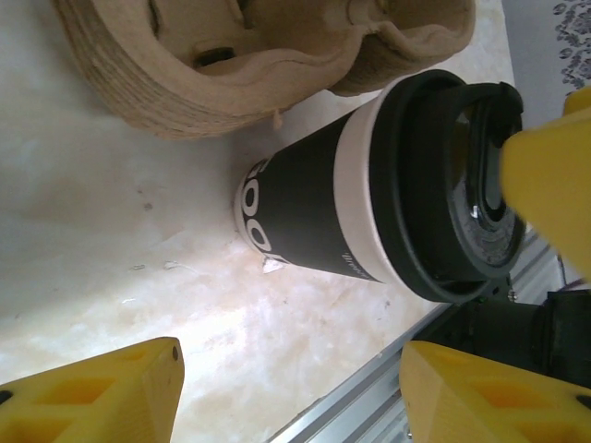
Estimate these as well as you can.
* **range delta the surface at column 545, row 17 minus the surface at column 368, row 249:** 38.1cm.
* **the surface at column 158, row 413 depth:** 7.9cm.
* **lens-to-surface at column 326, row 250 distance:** 15.1cm.
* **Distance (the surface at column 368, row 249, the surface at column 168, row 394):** 7.7cm.
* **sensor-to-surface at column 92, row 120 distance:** 16.8cm.
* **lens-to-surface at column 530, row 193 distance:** 7.7cm.
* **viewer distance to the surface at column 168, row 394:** 8.5cm.
